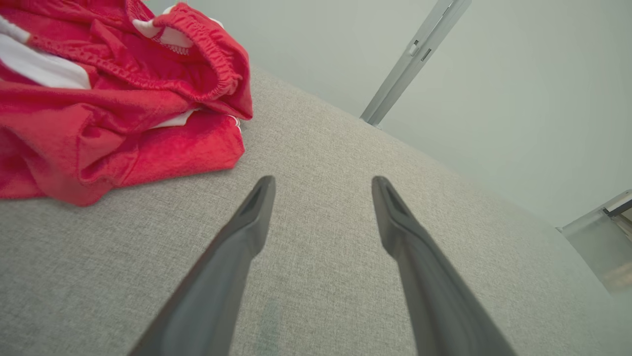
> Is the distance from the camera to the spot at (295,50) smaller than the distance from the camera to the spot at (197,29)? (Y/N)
N
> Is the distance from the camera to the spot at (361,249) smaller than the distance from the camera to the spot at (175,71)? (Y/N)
N
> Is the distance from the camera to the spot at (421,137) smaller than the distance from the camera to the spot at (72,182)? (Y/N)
N
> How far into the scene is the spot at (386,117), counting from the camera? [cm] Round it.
77 cm
